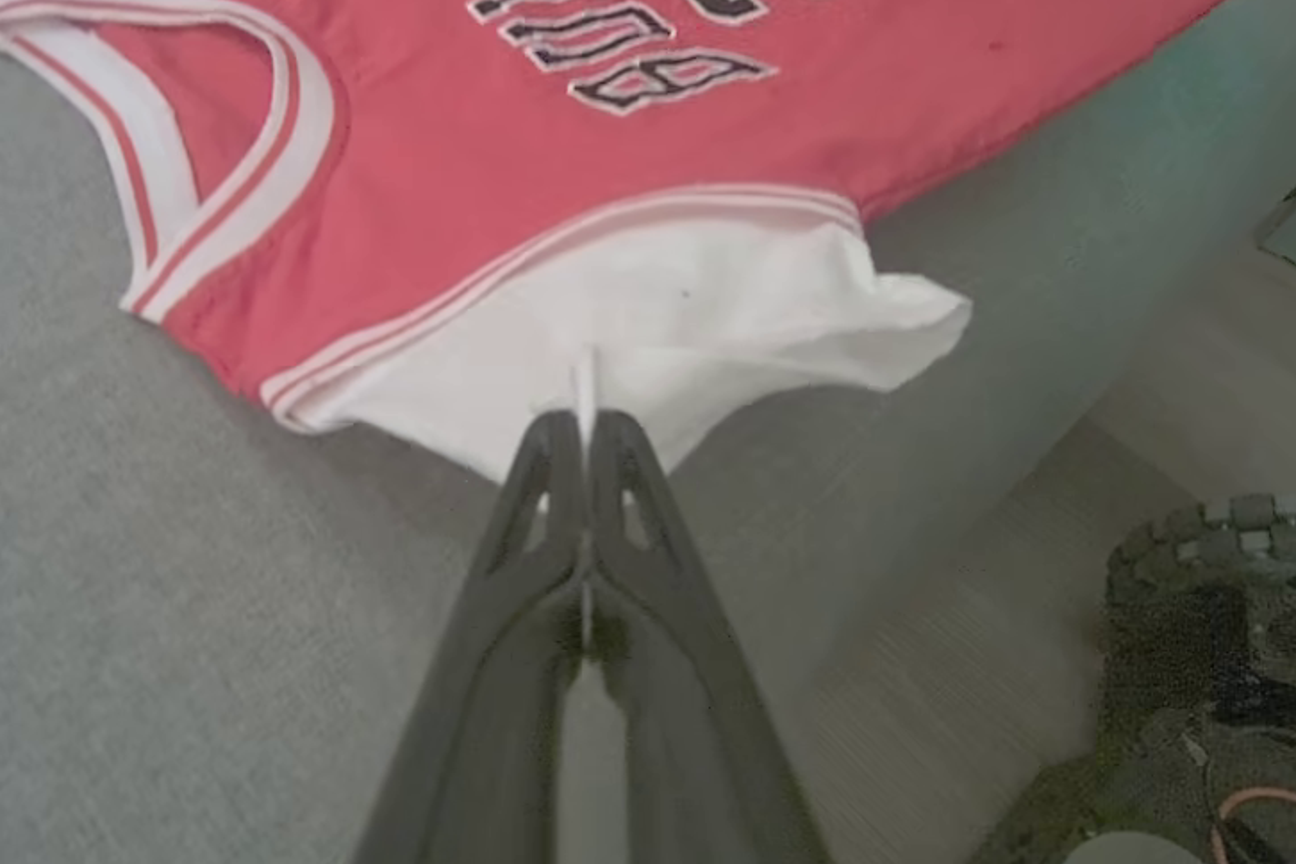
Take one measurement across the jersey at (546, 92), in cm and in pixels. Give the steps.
Physical size ~ 36.0 cm
Opposite edges: (105, 151), (1215, 5)
Size in pixels = sqrt((1215 - 105)**2 + (151 - 5)**2) = 1120 px
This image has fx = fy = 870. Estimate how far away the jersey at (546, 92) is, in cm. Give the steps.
Distance = focal length * physical size / size in pixels = 870 * 36.0 / 1120 = 28.0 cm
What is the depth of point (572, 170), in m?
0.260
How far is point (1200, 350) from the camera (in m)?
0.735
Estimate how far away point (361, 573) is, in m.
0.217
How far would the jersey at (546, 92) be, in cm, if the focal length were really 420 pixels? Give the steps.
Distance = focal length * physical size / size in pixels = 420 * 36.0 / 1120 = 13.5 cm
